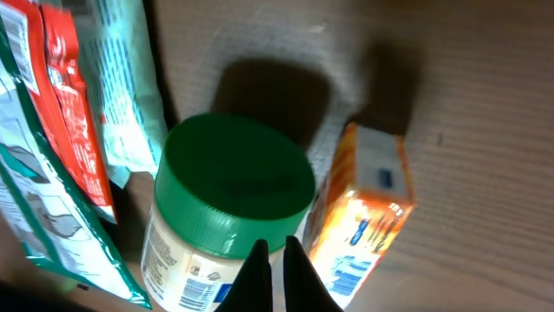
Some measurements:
How far back is the surface at (x=46, y=302) relative to the surface at (x=433, y=141), as seen by the camera in metres? 0.203
How far back is the surface at (x=358, y=107) relative to the surface at (x=420, y=1), as seen by the camera in metres? 0.027
How far from the camera would you say the surface at (x=297, y=5) is in metres? 0.123
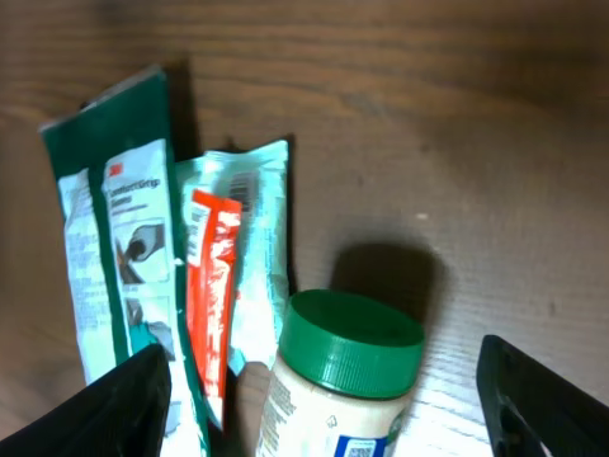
How far back is the surface at (x=83, y=259) relative to the surface at (x=180, y=300), as seen by the camera in metres? 0.062
How far back is the surface at (x=43, y=226) relative to the surface at (x=367, y=103), as seen by the camera in metres? 0.119
How far from the camera would you say the surface at (x=160, y=38) is in metres? 0.279
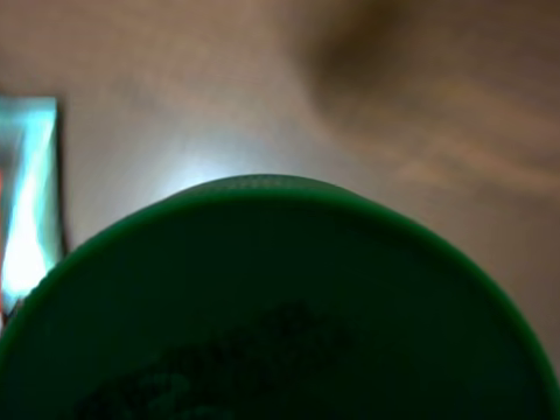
How far from the camera would you say the surface at (x=160, y=60) is in metres? 0.199
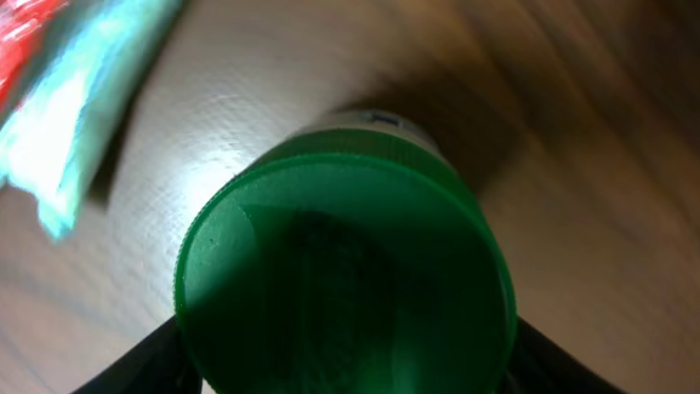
How far from the camera would you say the surface at (x=536, y=298) is in metres? 0.158
